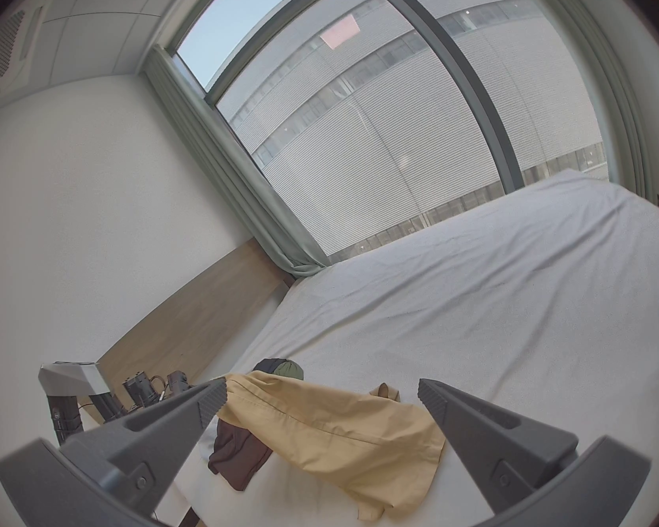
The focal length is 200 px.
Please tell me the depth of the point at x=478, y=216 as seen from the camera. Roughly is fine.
~851 mm
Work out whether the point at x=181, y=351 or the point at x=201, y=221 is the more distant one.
the point at x=201, y=221
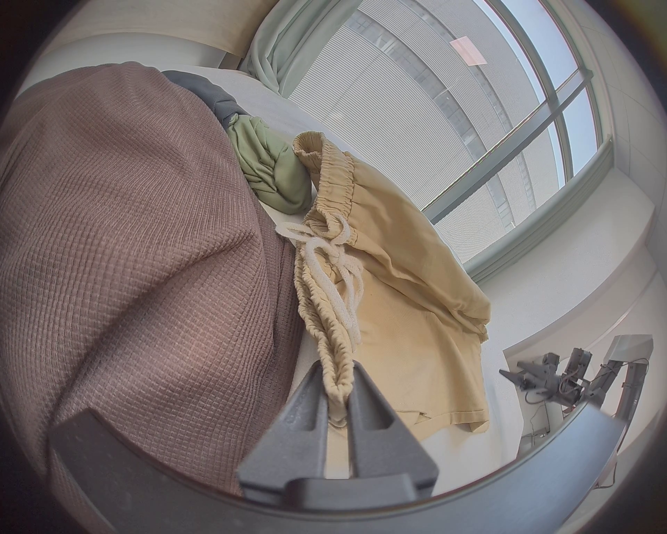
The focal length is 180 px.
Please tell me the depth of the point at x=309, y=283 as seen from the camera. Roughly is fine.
~102 mm
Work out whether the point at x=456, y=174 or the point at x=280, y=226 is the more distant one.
the point at x=456, y=174
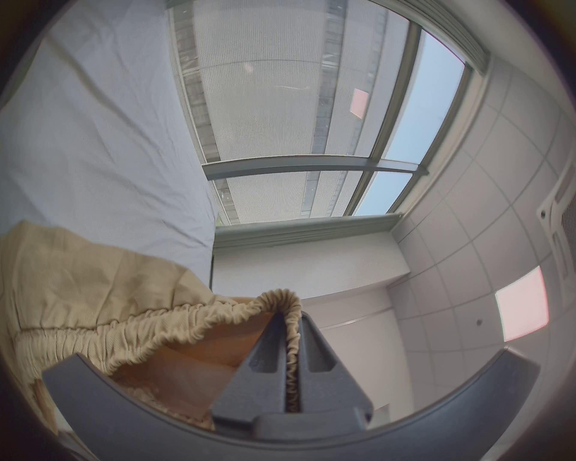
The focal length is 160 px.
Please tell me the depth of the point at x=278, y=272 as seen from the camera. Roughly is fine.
~1906 mm
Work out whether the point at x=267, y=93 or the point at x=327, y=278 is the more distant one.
the point at x=327, y=278
